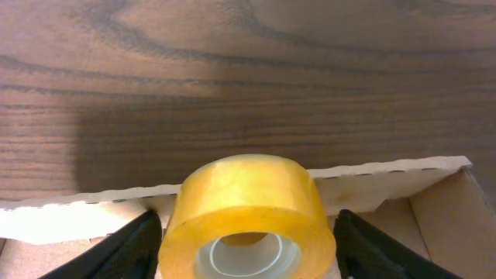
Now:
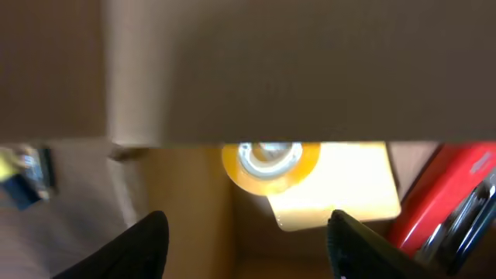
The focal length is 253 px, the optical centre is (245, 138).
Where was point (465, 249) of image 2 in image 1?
out of view
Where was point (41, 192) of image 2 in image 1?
out of view
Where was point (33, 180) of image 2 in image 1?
out of view
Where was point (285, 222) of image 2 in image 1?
out of view
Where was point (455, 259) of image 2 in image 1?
out of view
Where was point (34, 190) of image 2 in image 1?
out of view
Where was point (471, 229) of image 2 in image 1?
out of view
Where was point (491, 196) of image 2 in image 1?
out of view
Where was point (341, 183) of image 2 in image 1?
out of view
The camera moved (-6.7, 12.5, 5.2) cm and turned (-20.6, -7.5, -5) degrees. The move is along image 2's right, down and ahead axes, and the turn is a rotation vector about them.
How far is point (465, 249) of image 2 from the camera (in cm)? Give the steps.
In image 1: out of view, so can't triangulate
Depth by eye ≈ 14.8 cm
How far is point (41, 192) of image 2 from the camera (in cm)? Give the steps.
In image 1: out of view, so can't triangulate
Depth by eye ≈ 22.8 cm
